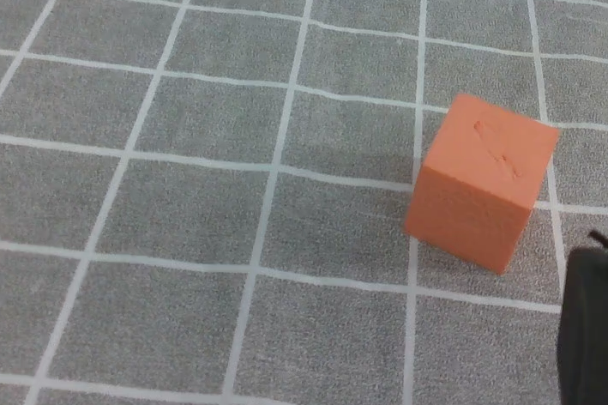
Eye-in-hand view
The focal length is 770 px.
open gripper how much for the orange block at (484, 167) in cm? Roughly 3.5 centimetres.
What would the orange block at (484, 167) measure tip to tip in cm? Roughly 5.0 centimetres.
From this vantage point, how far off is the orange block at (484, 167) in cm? Roughly 23.8 centimetres.
